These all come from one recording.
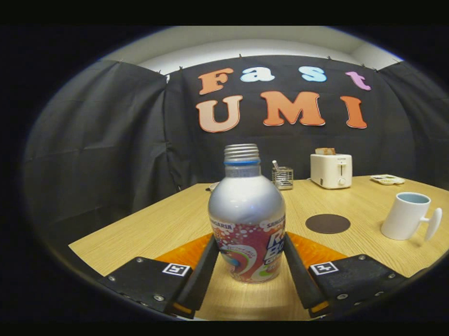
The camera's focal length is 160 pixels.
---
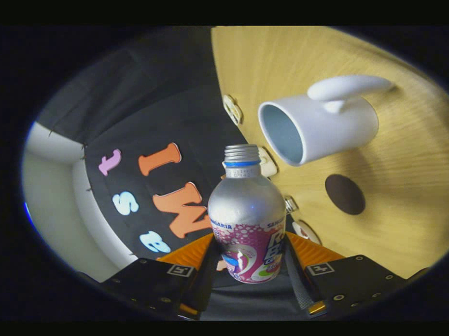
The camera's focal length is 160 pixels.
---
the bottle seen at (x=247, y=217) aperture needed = 57mm
